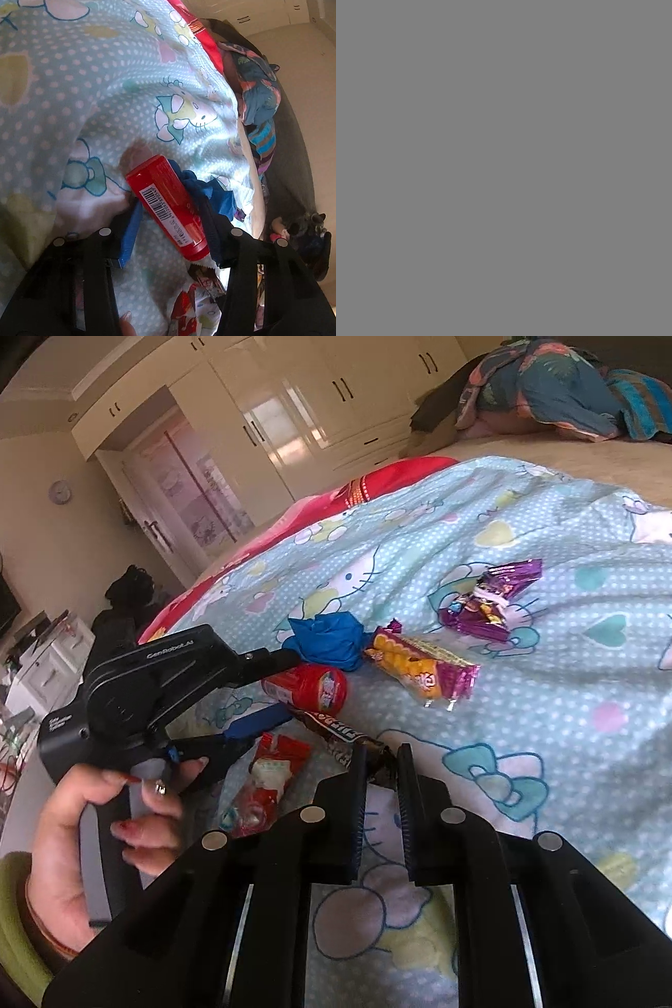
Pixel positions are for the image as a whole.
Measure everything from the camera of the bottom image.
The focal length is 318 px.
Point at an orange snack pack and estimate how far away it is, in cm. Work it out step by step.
Position in the image: (417, 666)
Endpoints: (408, 690), (431, 645)
Span in the image = √((431 - 408)² + (690 - 645)²) = 51 px
Real span ≈ 2.6 cm
Distance from the camera = focal length × real span / span in the image = 318 × 2.6 / 51 = 16.2 cm
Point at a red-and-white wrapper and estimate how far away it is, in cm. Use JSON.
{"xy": [267, 781], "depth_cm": 15.5}
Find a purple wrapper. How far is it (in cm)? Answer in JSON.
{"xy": [492, 599], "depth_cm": 20.3}
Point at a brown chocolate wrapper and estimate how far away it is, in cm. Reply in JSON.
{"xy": [342, 731], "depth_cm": 14.8}
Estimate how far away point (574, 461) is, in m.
0.450
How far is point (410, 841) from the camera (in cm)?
7.3
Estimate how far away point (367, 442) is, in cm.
209.6
